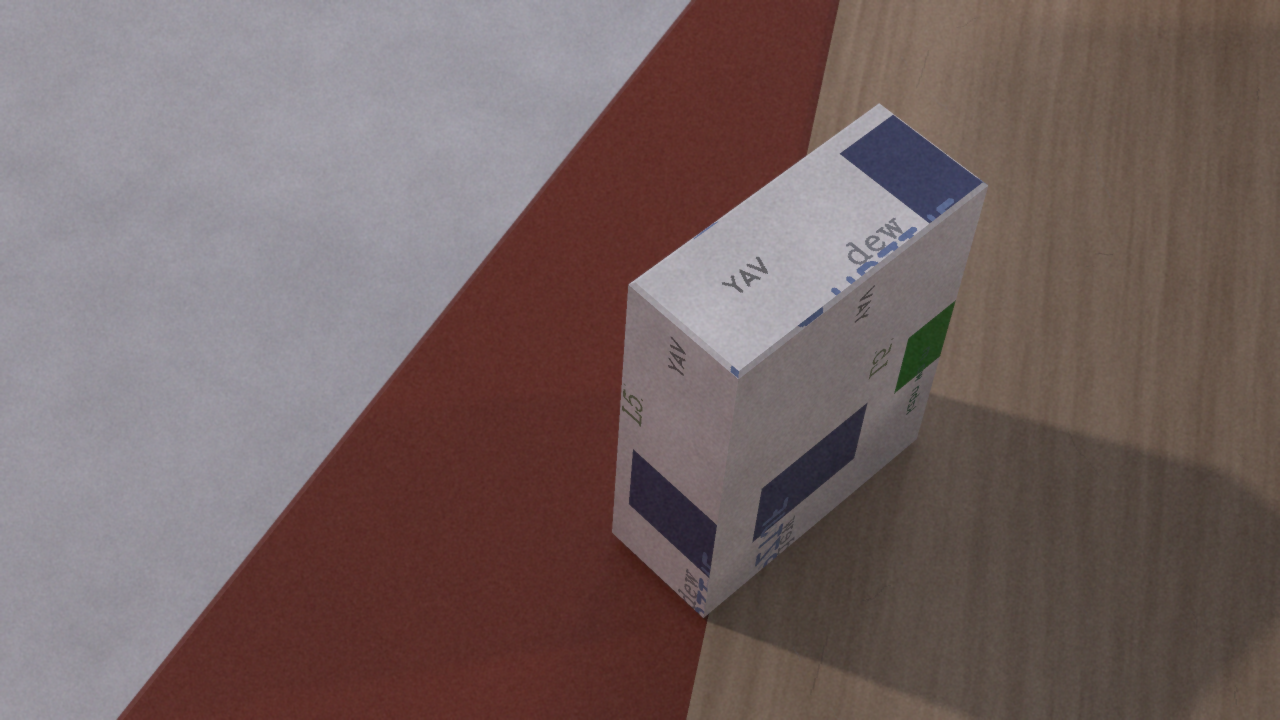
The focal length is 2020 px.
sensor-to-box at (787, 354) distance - 347 mm
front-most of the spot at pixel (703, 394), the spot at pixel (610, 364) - The spot at pixel (703, 394)
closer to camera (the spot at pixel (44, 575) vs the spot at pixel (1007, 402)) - The spot at pixel (1007, 402)
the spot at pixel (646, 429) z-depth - 375 mm
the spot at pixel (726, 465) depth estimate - 359 mm
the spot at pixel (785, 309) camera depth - 346 mm
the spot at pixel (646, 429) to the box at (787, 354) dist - 40 mm
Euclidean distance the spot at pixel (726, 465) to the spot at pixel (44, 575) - 943 mm
